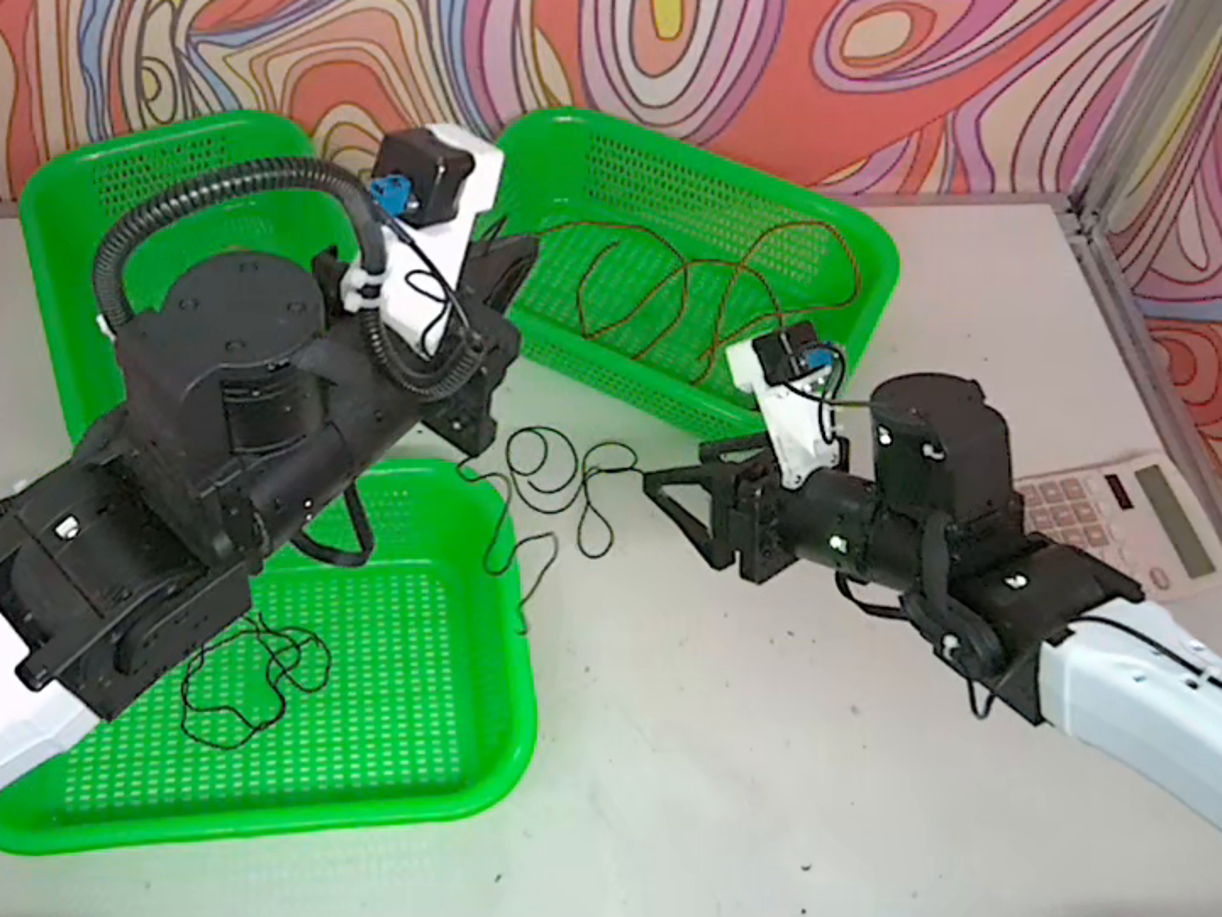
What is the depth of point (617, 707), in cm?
90.7
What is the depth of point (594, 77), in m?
1.18
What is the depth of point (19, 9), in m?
1.10
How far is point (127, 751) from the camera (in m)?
0.88
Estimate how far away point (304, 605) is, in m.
0.95
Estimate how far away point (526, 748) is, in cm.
79.7
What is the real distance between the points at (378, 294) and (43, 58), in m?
0.77
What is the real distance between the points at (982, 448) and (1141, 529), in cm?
45.4
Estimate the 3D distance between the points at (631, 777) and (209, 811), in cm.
29.6
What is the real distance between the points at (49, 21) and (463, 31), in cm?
37.2
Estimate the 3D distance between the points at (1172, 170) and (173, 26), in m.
0.94
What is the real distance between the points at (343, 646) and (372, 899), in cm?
17.9
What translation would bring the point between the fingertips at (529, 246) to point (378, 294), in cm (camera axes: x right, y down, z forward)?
-6.7, 2.6, -10.8
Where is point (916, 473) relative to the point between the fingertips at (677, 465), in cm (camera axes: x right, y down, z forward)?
9.3, -1.5, -17.8
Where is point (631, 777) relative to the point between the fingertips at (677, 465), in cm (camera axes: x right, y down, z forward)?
-2.4, 22.5, 4.6
